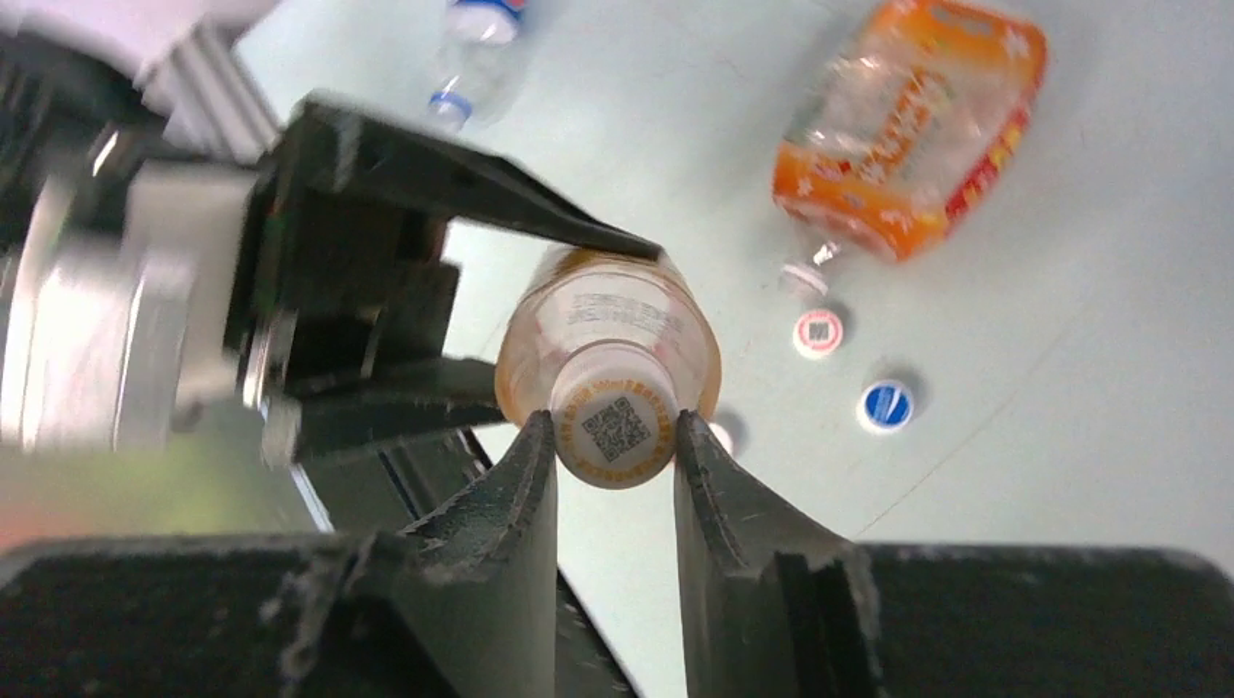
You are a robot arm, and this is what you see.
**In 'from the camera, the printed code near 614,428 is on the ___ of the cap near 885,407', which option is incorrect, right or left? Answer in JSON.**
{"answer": "right"}

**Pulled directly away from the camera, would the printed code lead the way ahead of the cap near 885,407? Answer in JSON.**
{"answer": "no"}

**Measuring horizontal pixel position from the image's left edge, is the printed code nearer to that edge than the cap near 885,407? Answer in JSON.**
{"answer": "yes"}

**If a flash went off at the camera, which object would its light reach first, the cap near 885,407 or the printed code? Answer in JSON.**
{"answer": "the printed code"}

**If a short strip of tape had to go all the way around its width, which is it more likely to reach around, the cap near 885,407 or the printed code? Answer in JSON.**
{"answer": "the printed code"}

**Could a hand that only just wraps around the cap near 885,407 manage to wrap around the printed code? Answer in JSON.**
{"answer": "yes"}

